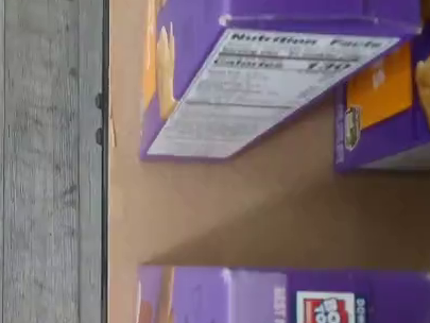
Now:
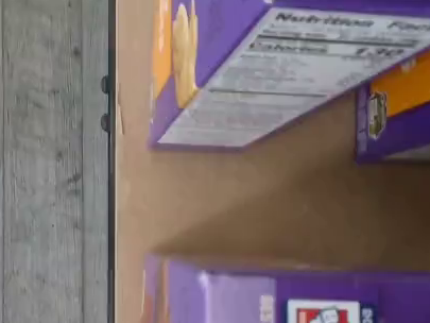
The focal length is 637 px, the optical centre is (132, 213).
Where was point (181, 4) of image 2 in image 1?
[162, 27]
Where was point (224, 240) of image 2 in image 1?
[210, 246]
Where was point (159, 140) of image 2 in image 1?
[148, 151]
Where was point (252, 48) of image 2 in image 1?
[216, 64]
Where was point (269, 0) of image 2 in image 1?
[223, 23]
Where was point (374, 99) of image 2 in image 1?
[350, 112]
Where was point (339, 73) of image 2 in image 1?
[299, 86]
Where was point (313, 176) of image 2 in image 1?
[293, 186]
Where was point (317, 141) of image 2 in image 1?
[297, 154]
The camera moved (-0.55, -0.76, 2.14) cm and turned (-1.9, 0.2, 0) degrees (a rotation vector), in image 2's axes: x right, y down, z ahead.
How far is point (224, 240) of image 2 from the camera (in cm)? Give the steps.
Match in image 1: (210, 246)
Lens distortion: small
Without the rotation = (210, 246) rotated by (1.9, -0.2, 0) degrees = (208, 225)
Shift in x = 208 - 224 = -16 px
Pixels from centre = 208 - 132 = 76 px
Depth = (focal length * move right - pixels from centre * move ahead) / shift = (637 * (-0.55) - 76 * 2.14) / (-16) = (-350.35 - 162.64) / (-16) = -512.99 / (-16) = 32.1 cm
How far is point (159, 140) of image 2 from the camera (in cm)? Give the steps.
Match in image 1: (148, 151)
Lens distortion: small
Without the rotation = (148, 151) rotated by (1.9, -0.2, 0) degrees = (146, 130)
Shift in x = 146 - 159 = -13 px
Pixels from centre = 146 - 132 = 14 px
Depth = (focal length * move right - pixels from centre * move ahead) / shift = (637 * (-0.55) - 14 * 2.14) / (-13) = (-350.35 - 29.96) / (-13) = -380.31 / (-13) = 29.3 cm
